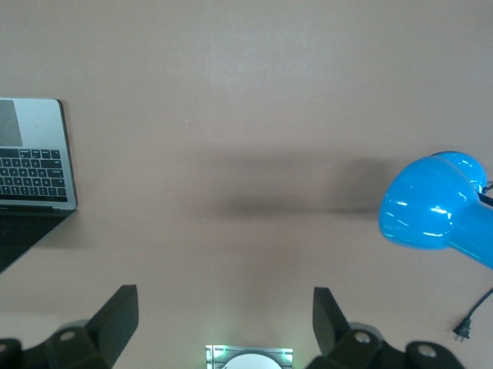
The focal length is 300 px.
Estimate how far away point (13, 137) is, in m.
0.545
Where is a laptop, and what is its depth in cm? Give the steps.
Position in the image: (38, 197)
Edge pixels: (38, 98), (38, 241)
Span in pixels = 241 - 98 = 143 px
Real span: about 25.0 cm
Depth = focal length * real span / span in pixels = 300 * 25.0 / 143 = 52.4 cm
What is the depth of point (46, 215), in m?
0.581
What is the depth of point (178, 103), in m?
0.520
